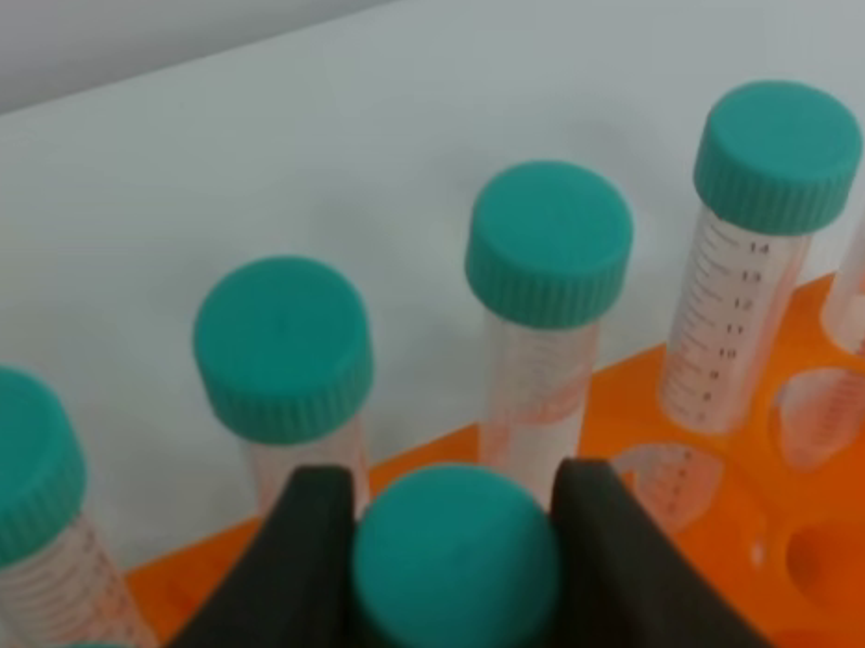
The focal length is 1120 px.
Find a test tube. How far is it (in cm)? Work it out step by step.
Pixel: (451, 576)
Edge pixels: (353, 587), (559, 587)
Size in the image = 559 - 353 = 206 px
True size ≈ 1.9 cm
Distance from the camera = focal length × true size / size in the image = 1120 × 1.9 / 206 = 10.3 cm
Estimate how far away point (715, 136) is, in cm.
18.9
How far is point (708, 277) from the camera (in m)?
0.215
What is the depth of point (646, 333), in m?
0.321
